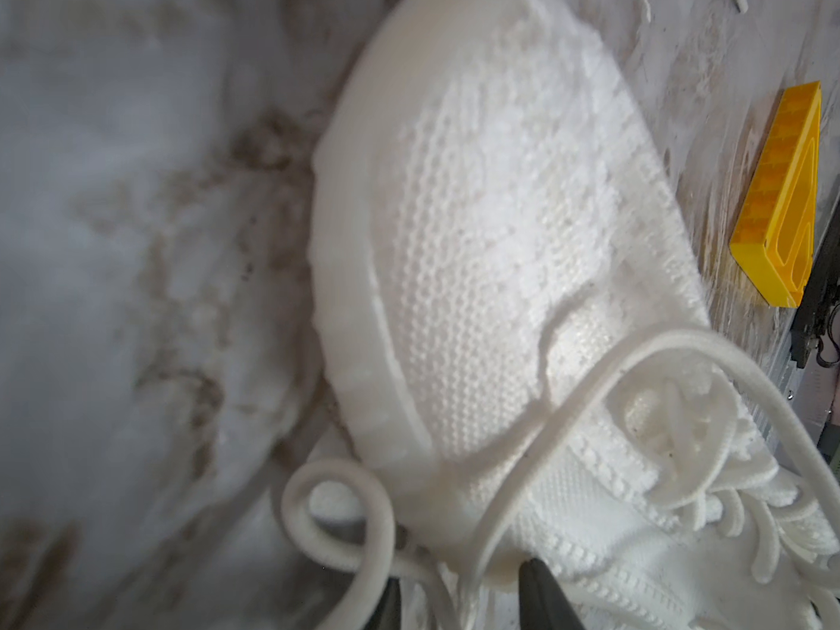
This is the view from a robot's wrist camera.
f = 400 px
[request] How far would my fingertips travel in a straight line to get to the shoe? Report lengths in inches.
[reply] 2 inches.
